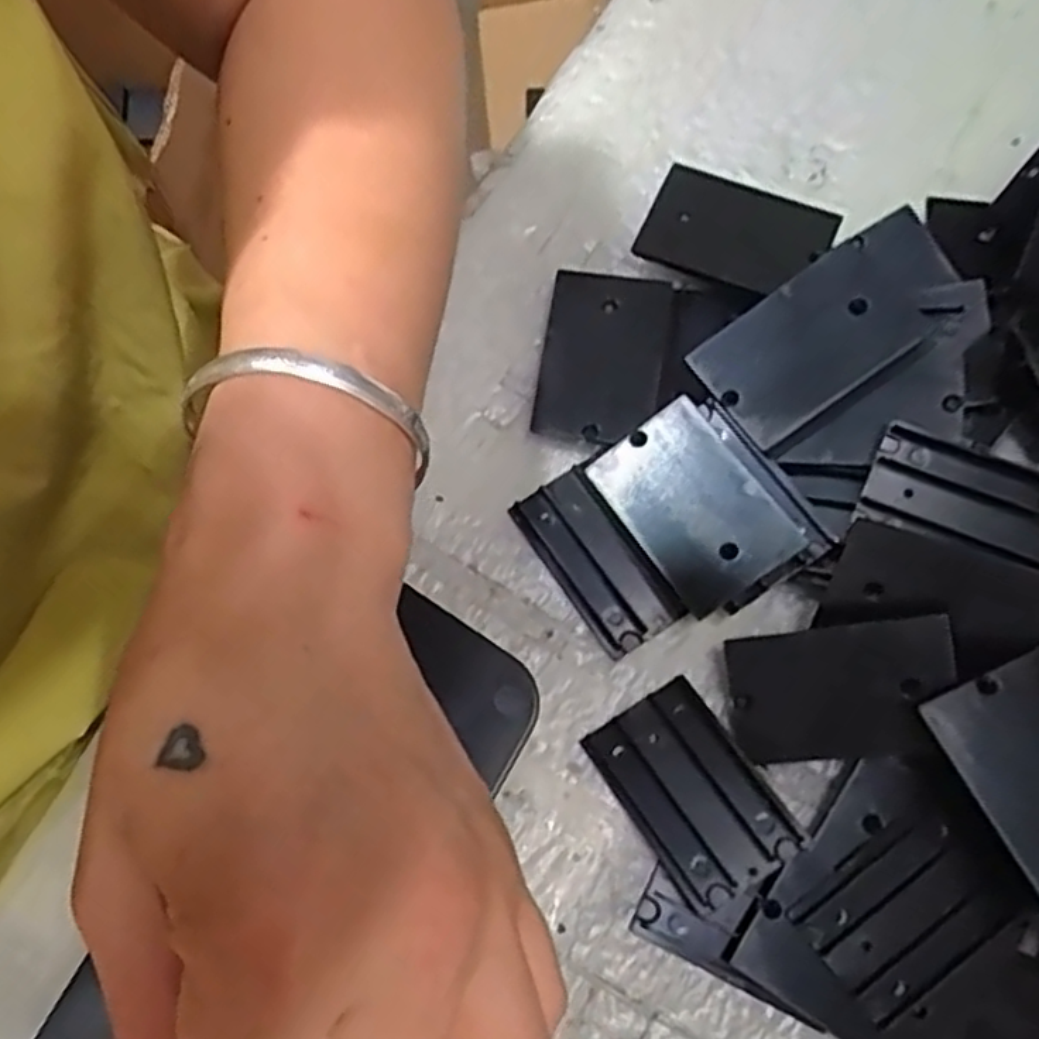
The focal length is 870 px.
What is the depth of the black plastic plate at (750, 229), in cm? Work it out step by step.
Endpoints: (656, 194), (829, 249)
Actual span ≈ 5.7 cm
Span in the image = √((829 − 656)² + (249 − 194)²) = 182 px
Depth = focal length × actual span / span in the image = 870 × 5.7 / 182 = 27.2 cm
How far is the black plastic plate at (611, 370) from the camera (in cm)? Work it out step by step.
Endpoints: (617, 276), (590, 448)
Actual span ≈ 5.4 cm
Span in the image = √((617 − 590)² + (448 − 276)²) = 174 px
Depth = focal length × actual span / span in the image = 870 × 5.4 / 174 = 27.0 cm
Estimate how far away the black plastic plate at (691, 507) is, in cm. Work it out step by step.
Endpoints: (641, 426), (765, 587)
Actual span ≈ 5.8 cm
Span in the image = √((765 − 641)² + (587 − 426)²) = 203 px
Depth = focal length × actual span / span in the image = 870 × 5.8 / 203 = 24.9 cm
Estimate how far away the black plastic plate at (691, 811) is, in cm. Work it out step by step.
Endpoints: (633, 704), (760, 892)
Actual span ≈ 6.2 cm
Span in the image = √((760 − 633)² + (892 − 704)²) = 227 px
Depth = focal length × actual span / span in the image = 870 × 6.2 / 227 = 23.8 cm
